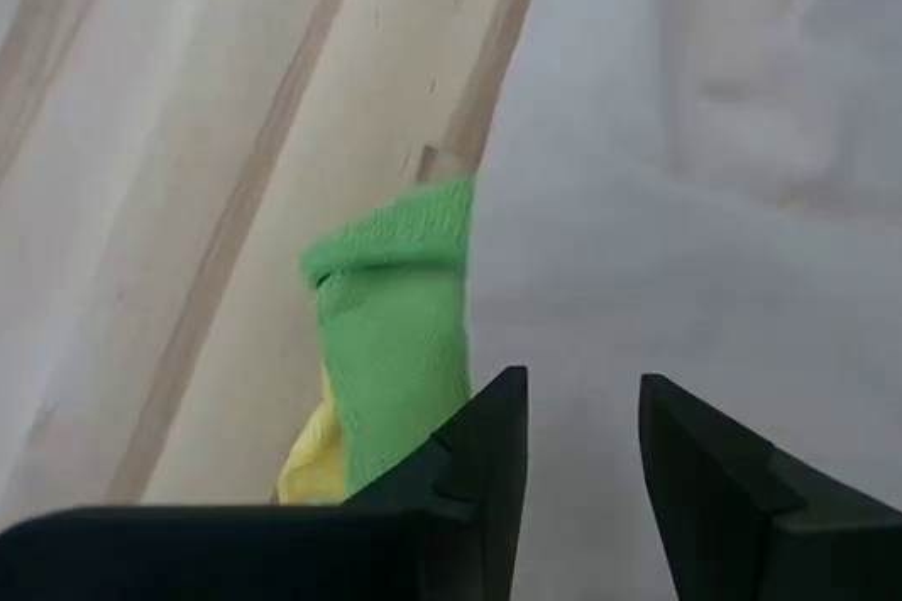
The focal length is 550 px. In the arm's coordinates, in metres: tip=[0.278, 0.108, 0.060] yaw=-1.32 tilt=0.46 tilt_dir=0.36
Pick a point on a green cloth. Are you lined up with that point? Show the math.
Green cloth: at (385, 270)
Going straight down, the gripper lands at: (578, 376)
Gap right in the picture ≈ -0.052 m
Gap up in the picture ≈ 0.029 m
Picture right, in the arm's axes = (cos(yaw), sin(yaw)) = (cos(-1.32), sin(-1.32)) = (0.248, -0.969)
Picture up, in the arm's axes = (-sin(yaw), cos(yaw)) = (0.969, 0.248)
Move = gap right × picture right + gap up × picture up = -0.052 × (0.248, -0.969) + 0.029 × (0.969, 0.248) = (0.015, 0.058) m
Target = tip + move = (0.278, 0.108) + (0.015, 0.058) = (0.293, 0.166) m
Length of the move = √(0.015² + 0.058²) = 0.060 m
Lined up (within 0.02 m)? 0.060 ≥ 0.02, so no
